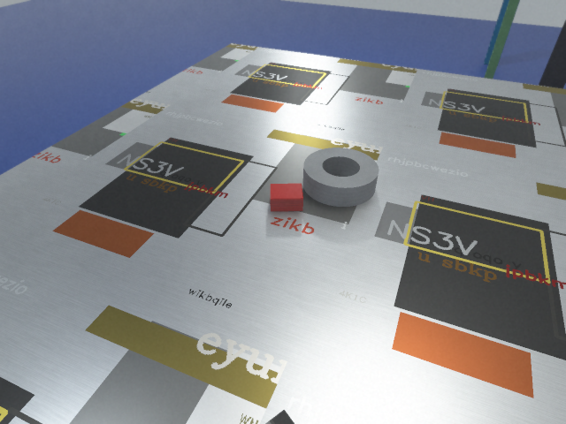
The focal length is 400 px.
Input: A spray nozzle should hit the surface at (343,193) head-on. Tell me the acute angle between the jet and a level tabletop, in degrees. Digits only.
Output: 0
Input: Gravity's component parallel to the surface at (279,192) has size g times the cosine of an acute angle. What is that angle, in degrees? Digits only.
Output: 90
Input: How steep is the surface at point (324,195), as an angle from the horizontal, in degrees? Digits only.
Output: 90
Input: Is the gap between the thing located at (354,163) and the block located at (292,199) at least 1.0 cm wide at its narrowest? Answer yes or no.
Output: No
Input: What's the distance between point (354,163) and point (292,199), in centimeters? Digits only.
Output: 7.3
